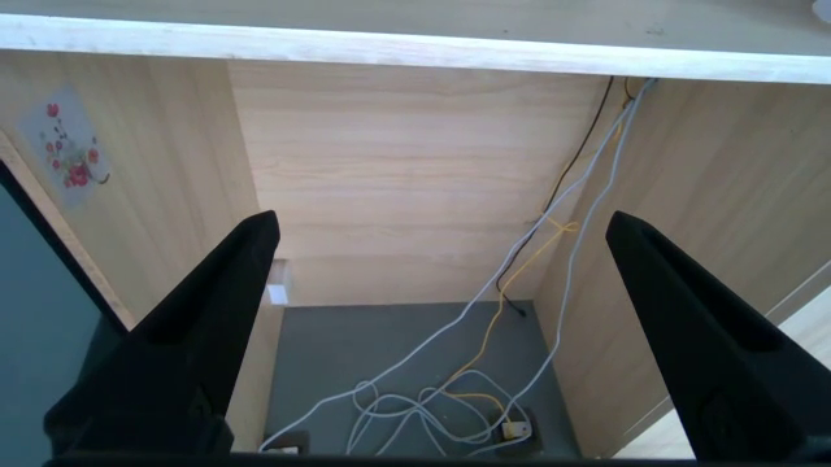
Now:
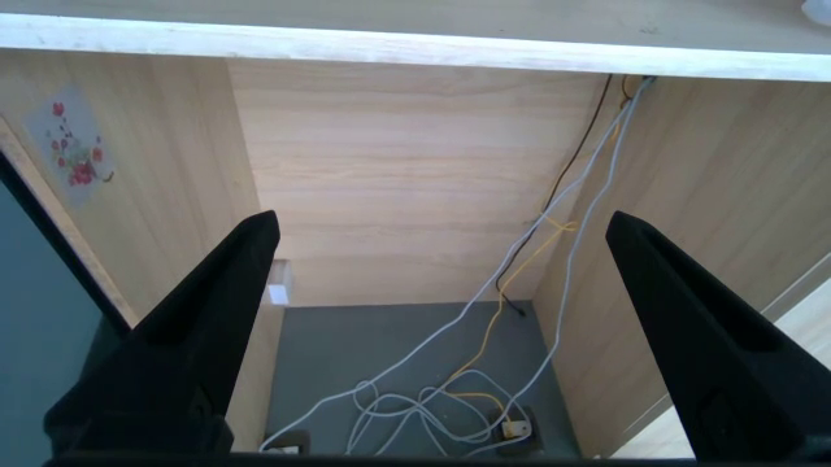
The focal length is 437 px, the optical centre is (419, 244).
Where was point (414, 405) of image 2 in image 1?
[414, 405]
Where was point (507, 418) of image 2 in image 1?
[507, 419]
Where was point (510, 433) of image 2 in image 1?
[510, 434]
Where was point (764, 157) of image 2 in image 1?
[768, 158]
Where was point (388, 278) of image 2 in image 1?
[389, 278]
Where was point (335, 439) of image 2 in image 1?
[335, 439]
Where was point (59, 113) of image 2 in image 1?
[53, 114]
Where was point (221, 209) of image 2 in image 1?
[220, 209]
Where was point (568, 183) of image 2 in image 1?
[569, 183]
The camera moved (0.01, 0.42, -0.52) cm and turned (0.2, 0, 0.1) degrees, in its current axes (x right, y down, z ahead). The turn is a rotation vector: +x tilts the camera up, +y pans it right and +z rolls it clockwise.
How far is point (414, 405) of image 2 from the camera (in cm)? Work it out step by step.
Same point in image 1: (414, 405)
Lens distortion: small
Without the rotation = (414, 405) rotated by (-0.2, 0, -0.1) degrees = (414, 407)
Parallax in y = 407 - 405 = 2 px, too small to triangulate
Depth ~ 105.4 cm
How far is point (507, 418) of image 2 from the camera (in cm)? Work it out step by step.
Same point in image 1: (507, 419)
Lens distortion: small
Without the rotation = (507, 419) rotated by (-0.2, 0, -0.1) degrees = (507, 421)
Parallax in y = 421 - 418 = 3 px, too small to triangulate
Depth ~ 105.7 cm
